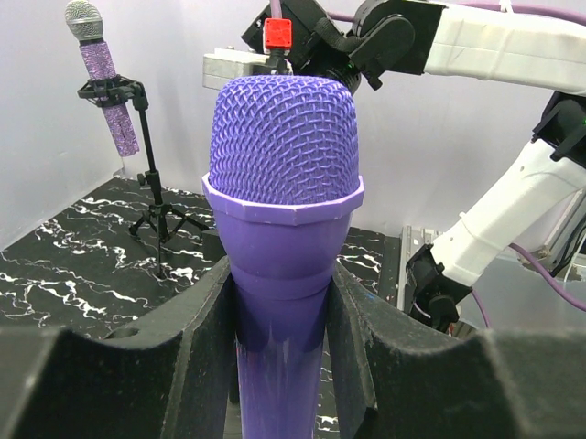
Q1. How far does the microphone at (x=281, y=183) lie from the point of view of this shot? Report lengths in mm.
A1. 90 millimeters

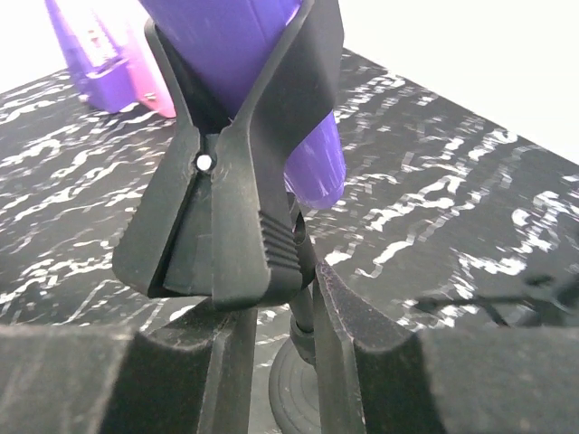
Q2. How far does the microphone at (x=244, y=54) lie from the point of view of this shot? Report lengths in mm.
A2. 81 millimeters

